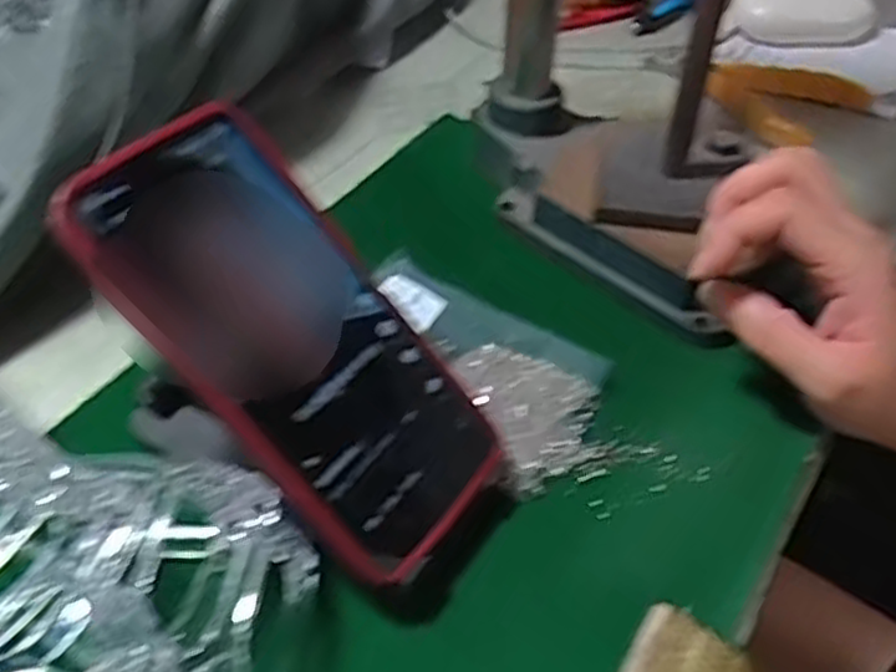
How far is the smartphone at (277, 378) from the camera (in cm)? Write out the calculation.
Edges: (119, 149), (451, 558)
True span parallel to the image plane ≈ 18.6 cm
Span in pixels = √((451 − 119)² + (558 − 149)²) = 527 px
Focal length ≈ 850 px
Distance = focal length × true span ÷ span in pixels = 850 × 18.6 ÷ 527 = 30.0 cm
